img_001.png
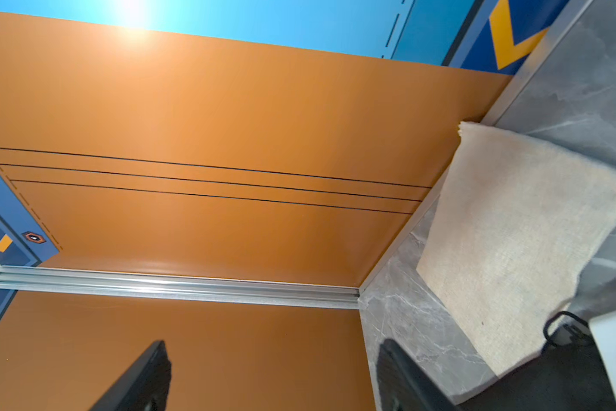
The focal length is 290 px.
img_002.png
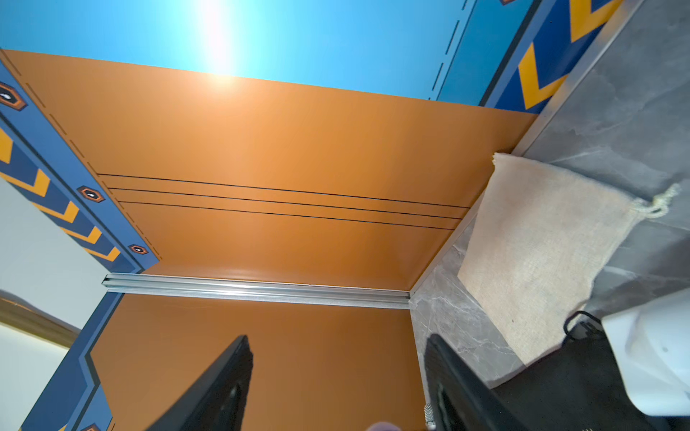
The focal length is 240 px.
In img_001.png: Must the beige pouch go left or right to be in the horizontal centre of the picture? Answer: left
